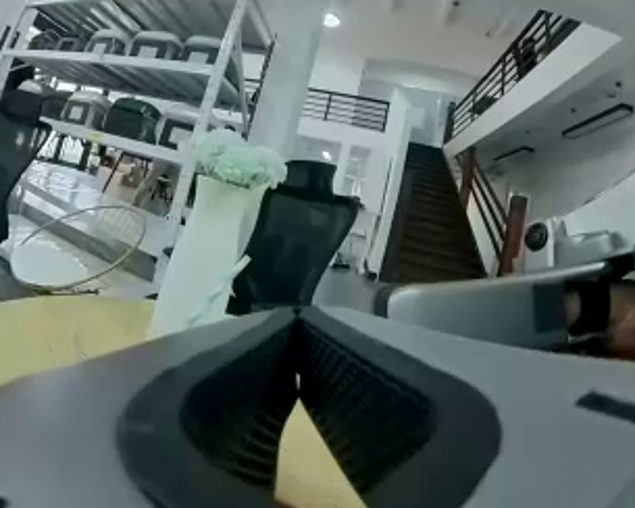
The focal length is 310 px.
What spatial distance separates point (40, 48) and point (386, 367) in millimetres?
2801

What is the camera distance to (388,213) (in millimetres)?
3622

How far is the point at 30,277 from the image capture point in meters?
0.86

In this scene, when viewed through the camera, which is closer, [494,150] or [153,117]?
[153,117]

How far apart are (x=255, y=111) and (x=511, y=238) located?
330.0 cm

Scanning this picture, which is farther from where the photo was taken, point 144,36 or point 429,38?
point 429,38

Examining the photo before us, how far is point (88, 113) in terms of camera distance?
1.43 metres

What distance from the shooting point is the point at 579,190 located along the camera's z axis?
356.8cm

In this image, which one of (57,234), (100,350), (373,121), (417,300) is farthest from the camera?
(373,121)

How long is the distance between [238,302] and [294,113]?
3.605 ft

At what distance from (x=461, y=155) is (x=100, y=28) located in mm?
6348

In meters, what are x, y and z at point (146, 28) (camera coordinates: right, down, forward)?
(-1.205, -1.509, 1.609)

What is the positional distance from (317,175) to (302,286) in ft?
1.55

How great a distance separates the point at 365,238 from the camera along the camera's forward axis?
4140mm

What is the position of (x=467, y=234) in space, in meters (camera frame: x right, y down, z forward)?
(2.309, -0.221, 4.735)

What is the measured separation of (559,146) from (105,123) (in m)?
5.59

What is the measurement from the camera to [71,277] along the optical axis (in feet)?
3.39

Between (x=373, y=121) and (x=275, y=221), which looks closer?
(x=275, y=221)

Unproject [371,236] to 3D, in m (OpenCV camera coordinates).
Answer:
(0.682, -0.210, 4.008)

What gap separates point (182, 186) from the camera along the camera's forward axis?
1248mm

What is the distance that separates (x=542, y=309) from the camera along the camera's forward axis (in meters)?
0.13

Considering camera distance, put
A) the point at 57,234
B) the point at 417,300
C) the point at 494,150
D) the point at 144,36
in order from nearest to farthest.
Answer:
1. the point at 417,300
2. the point at 144,36
3. the point at 57,234
4. the point at 494,150

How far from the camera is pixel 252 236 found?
1.53 meters
